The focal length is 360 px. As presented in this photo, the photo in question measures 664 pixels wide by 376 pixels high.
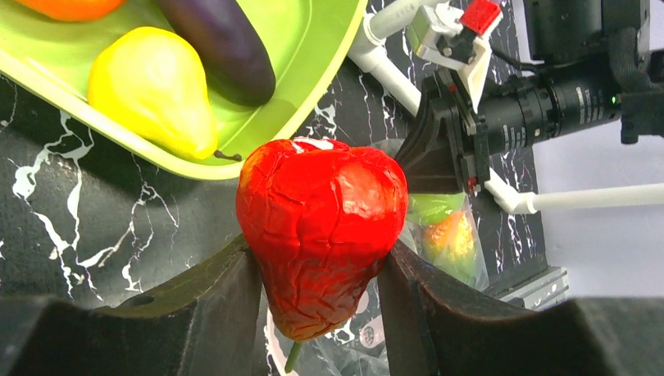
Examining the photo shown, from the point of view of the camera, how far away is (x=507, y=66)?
65.7 cm

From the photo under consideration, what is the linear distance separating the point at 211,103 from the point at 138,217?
0.108m

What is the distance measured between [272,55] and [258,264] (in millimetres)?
267

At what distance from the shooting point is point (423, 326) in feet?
0.240

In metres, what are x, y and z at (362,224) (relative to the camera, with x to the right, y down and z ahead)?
(0.009, 0.011, 0.105)

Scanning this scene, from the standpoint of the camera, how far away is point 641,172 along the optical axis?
0.602m

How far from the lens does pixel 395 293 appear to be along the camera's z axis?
10.1 centimetres

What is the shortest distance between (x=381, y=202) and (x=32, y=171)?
0.239m

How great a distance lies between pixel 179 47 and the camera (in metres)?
0.226

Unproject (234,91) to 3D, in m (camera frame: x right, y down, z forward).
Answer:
(-0.078, -0.077, 0.284)

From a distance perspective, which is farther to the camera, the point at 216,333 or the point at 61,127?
the point at 61,127

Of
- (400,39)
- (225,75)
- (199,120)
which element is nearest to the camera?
(199,120)

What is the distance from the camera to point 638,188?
0.452 meters

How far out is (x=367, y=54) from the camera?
0.385m

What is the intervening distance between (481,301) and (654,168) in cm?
72.3

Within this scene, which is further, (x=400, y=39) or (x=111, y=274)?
(x=400, y=39)

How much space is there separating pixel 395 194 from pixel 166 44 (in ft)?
0.611

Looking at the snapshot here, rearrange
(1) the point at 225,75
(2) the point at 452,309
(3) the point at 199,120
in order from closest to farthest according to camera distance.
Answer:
(2) the point at 452,309 → (3) the point at 199,120 → (1) the point at 225,75

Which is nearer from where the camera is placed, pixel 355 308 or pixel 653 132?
pixel 355 308

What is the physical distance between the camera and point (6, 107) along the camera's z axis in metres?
0.218

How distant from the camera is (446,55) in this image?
0.794 feet

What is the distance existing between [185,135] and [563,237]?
74.8 cm

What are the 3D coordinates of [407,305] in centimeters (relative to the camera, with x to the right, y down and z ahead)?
(1.8, 2.9, 8.7)
